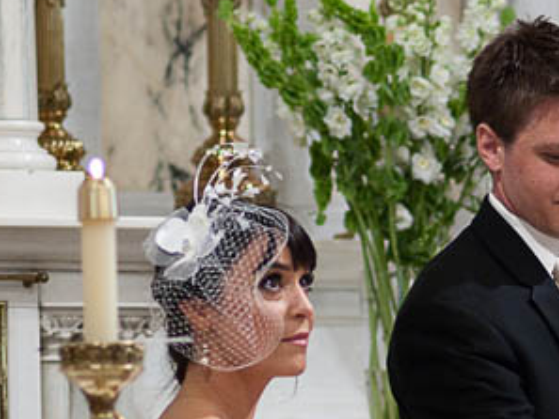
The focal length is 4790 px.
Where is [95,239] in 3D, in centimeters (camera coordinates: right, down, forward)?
(-19, 3, 501)

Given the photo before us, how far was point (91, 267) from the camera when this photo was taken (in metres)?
4.99

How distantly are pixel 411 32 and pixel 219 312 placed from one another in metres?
5.44

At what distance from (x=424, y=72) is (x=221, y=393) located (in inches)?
218

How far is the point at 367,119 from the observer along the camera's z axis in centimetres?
1154

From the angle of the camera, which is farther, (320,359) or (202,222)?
(320,359)

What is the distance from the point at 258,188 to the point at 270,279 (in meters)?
0.35

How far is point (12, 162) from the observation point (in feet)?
36.4

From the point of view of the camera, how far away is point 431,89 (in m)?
11.4

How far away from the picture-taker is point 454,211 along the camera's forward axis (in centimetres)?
1167

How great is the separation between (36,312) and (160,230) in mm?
4767

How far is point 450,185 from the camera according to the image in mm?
11736

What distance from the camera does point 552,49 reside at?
21.7ft

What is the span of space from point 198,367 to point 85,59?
686 centimetres

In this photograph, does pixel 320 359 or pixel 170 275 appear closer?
pixel 170 275

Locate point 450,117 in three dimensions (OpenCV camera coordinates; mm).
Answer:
(411, -221, 11500)

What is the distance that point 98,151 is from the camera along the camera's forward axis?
1288 centimetres

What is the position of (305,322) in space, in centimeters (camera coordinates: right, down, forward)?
(3, 14, 610)

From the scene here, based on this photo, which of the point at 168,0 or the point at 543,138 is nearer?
the point at 543,138

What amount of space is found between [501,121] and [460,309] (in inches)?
10.5

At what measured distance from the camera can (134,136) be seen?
511 inches
